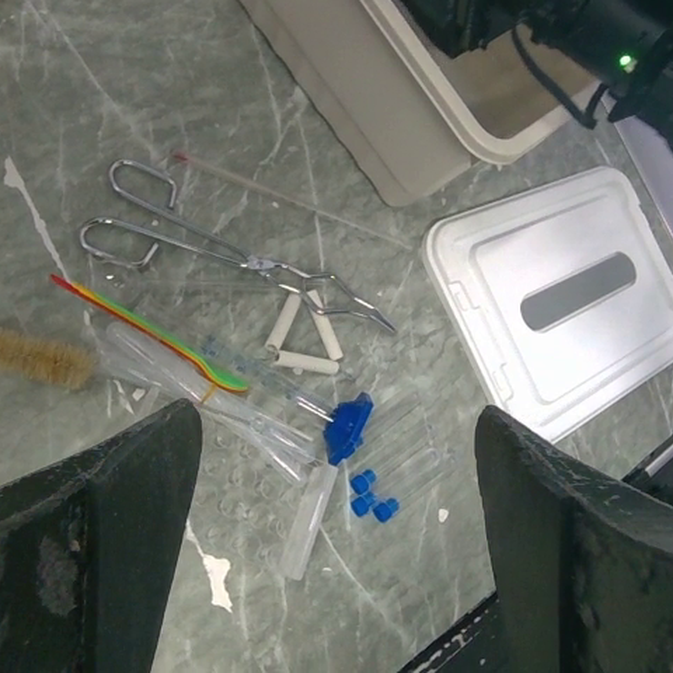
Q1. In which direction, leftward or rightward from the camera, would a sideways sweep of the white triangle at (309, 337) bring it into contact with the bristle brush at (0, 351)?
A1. leftward

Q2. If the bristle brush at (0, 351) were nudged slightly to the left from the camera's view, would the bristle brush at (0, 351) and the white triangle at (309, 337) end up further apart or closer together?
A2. further apart

